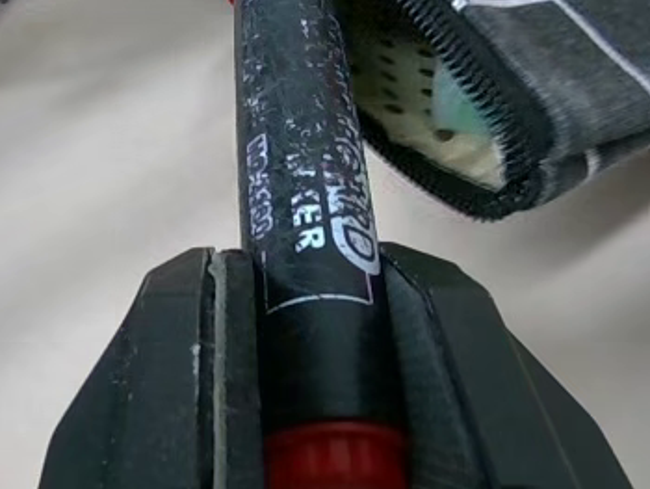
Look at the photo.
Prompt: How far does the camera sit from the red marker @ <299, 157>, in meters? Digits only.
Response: 0.095

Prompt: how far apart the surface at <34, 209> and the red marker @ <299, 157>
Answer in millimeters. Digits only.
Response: 169

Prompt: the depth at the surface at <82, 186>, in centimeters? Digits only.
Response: 23.5

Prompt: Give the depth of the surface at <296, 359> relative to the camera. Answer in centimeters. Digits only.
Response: 7.7

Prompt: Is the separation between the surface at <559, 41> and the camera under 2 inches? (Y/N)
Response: N

